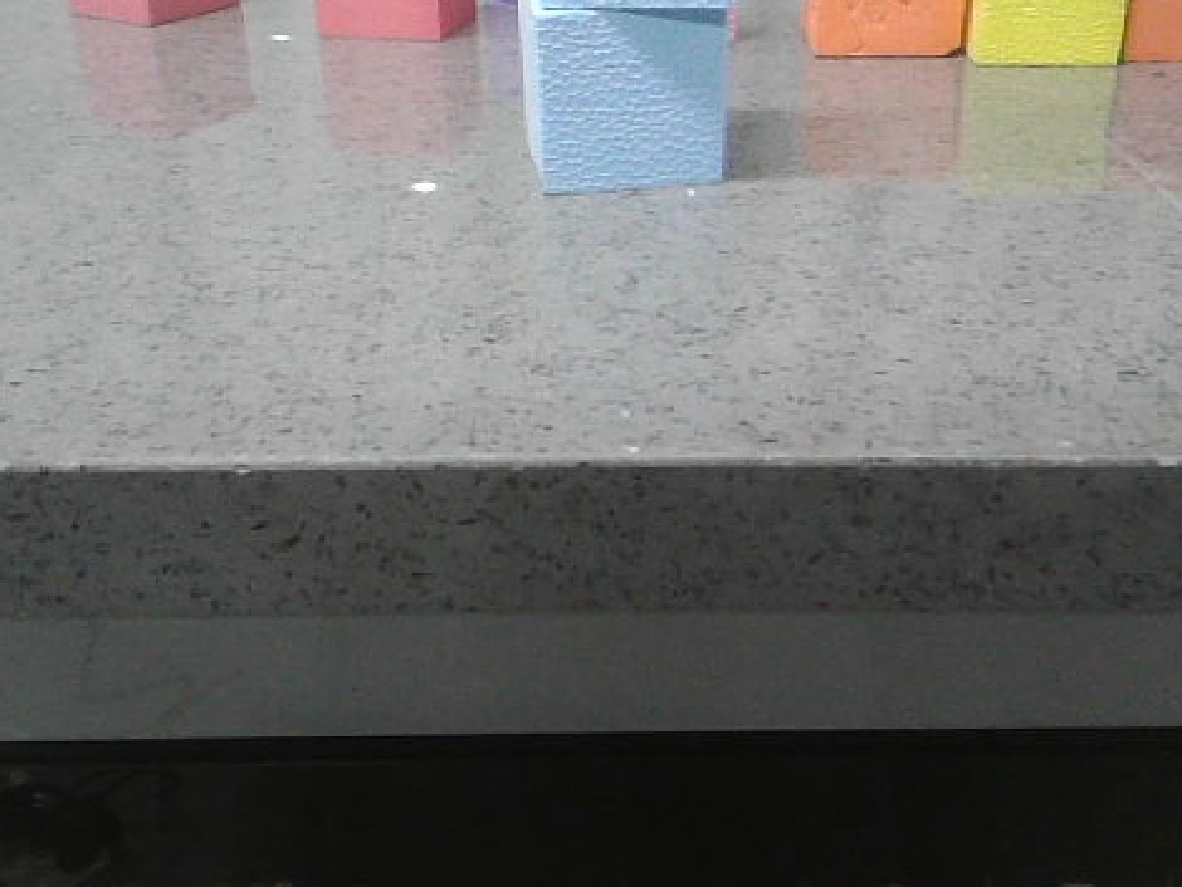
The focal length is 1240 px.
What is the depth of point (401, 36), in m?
0.581
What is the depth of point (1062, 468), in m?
0.256
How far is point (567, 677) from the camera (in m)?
0.300
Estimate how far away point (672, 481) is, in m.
0.257
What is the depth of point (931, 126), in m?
0.554
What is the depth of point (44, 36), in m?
0.868
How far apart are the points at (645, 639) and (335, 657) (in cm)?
7.4
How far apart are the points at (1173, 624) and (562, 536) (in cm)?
15.0
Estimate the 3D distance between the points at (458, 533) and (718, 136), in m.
0.177
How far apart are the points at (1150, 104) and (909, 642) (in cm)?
33.7
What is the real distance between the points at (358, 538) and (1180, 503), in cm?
17.3
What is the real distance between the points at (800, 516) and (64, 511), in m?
0.154
